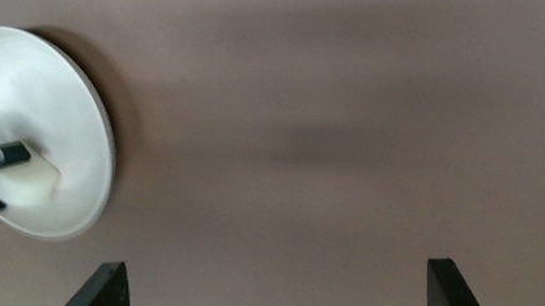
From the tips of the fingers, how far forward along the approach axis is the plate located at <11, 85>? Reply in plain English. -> The axial distance from the jaws to the plate located at <11, 85> is 0.31 m.
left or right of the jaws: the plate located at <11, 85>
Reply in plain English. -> In this image, the plate located at <11, 85> sits on the gripper's left.
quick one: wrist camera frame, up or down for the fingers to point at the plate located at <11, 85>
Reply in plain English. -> In image space, the end effector points at the plate located at <11, 85> after moving up.
